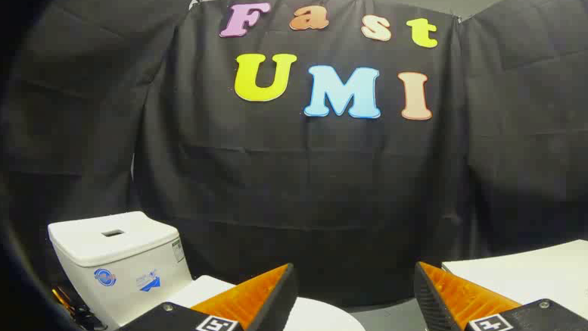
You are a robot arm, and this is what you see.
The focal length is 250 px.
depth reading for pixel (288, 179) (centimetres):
115.4
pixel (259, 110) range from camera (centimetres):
119.9
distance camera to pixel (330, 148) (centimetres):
115.3
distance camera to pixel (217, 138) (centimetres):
119.6
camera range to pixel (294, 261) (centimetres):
113.3
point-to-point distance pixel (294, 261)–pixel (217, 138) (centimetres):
77.9
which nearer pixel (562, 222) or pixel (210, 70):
pixel (562, 222)
